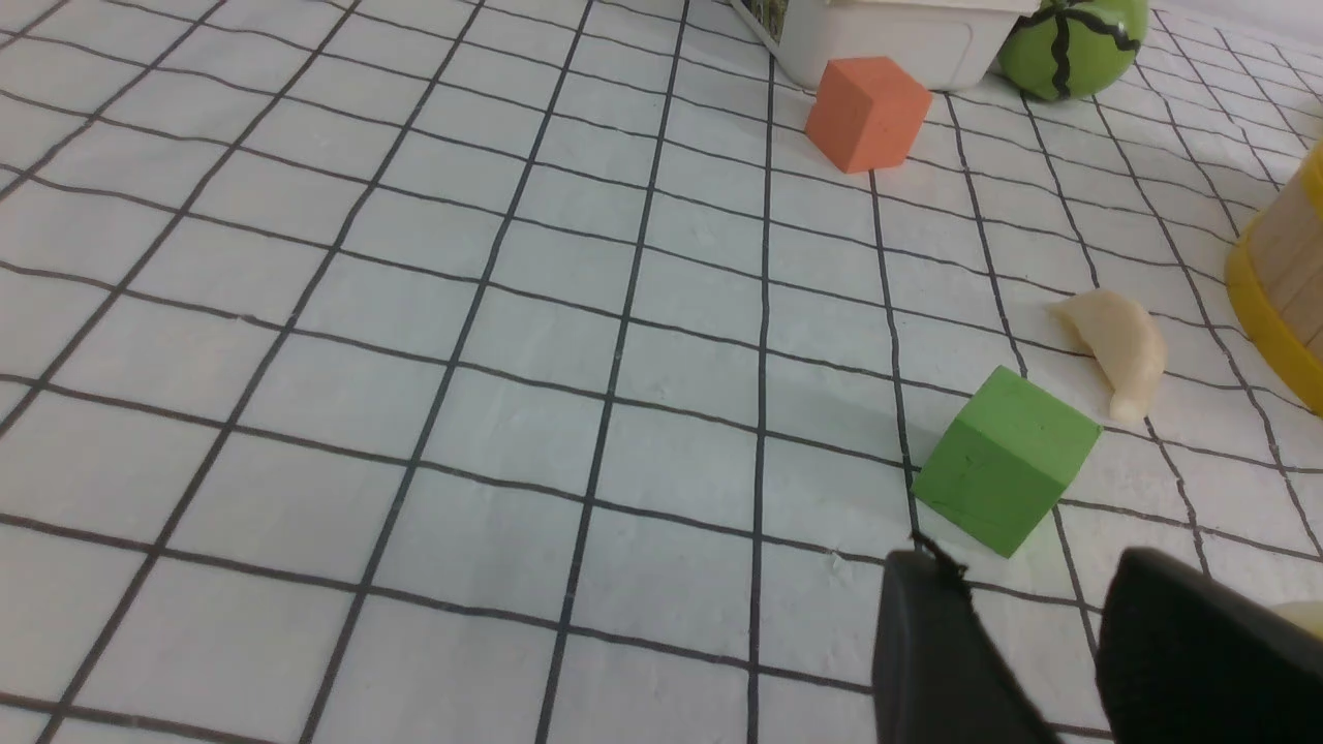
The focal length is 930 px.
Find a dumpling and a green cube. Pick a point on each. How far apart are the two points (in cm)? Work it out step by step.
Dumpling: at (1117, 347), depth ≈ 35.2 cm
Green cube: at (1006, 459), depth ≈ 26.5 cm
Offset across the image ≈ 8.1 cm
Depth offset = 35.2 − 26.5 = 8.7 cm
Straight-line distance = √(offset across the image² + depth offset²) = √(8.1² + 8.7²) = 11.9 cm
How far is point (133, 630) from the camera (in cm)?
20.8
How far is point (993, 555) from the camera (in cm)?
28.1
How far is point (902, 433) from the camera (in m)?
0.313
